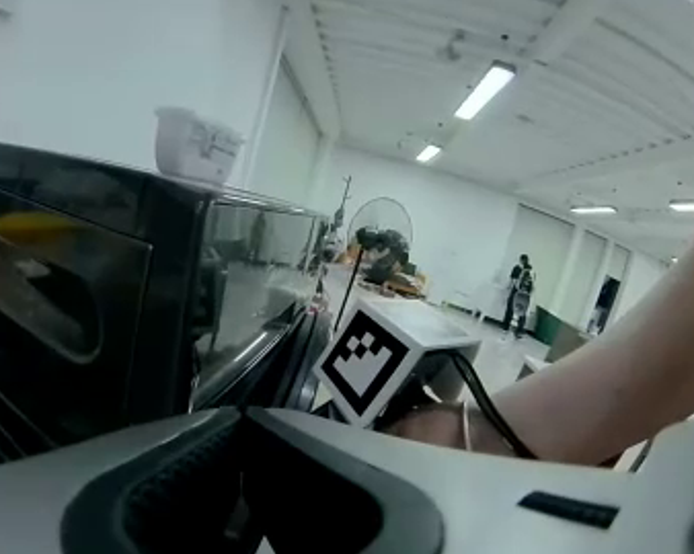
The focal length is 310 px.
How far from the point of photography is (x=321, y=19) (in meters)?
2.369

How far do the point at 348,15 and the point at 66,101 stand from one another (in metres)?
2.577

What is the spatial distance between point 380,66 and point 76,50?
325.0 cm

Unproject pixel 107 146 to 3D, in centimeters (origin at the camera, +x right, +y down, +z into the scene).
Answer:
(-85.0, -49.1, 84.0)

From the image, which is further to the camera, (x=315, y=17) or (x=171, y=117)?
(x=315, y=17)

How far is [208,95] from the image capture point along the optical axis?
140.7 cm

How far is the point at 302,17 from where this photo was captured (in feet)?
7.307

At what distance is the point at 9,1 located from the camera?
0.913 ft

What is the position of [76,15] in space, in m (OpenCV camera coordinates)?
(-0.742, -0.817, 0.497)

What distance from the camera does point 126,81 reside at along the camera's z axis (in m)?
0.810

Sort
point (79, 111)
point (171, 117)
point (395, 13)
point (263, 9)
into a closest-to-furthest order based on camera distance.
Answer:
point (171, 117)
point (79, 111)
point (263, 9)
point (395, 13)

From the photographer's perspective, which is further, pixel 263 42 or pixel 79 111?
pixel 263 42

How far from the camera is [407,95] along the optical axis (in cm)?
369.6

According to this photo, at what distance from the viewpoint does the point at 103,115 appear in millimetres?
771

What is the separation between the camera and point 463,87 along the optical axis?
10.282ft

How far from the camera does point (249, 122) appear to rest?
6.779 feet

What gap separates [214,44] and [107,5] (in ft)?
2.563

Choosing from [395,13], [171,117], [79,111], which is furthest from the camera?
[395,13]

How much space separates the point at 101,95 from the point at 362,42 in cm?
277.5

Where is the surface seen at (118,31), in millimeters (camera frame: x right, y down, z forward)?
(-725, -878, 677)

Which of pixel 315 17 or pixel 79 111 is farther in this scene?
pixel 315 17

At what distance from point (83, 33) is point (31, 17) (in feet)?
0.643

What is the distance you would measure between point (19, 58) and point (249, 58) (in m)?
1.619
